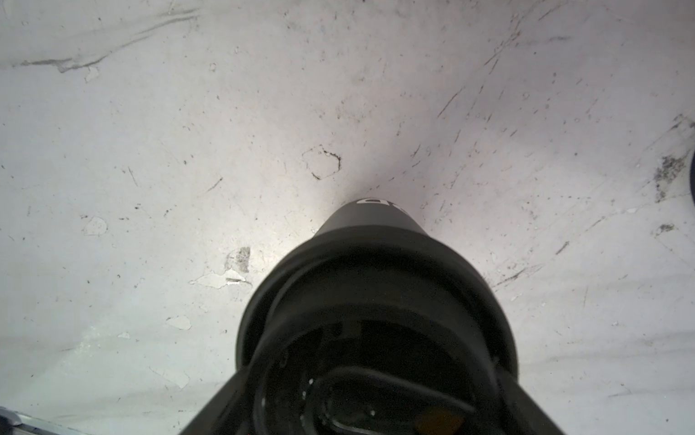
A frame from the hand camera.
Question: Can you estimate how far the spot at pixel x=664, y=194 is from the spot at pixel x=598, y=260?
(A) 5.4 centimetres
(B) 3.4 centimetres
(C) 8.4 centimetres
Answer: A

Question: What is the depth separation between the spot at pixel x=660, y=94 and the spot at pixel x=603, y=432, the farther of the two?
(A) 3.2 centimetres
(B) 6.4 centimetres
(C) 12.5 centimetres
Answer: B

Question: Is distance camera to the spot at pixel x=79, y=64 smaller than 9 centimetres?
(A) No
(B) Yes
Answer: A

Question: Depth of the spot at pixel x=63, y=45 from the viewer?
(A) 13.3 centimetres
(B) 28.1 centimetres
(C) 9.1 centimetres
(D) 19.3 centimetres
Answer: D

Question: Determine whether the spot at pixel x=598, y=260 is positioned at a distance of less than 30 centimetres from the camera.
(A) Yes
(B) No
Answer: A

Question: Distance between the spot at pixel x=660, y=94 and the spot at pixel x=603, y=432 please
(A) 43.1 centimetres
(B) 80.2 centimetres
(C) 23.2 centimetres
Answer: C

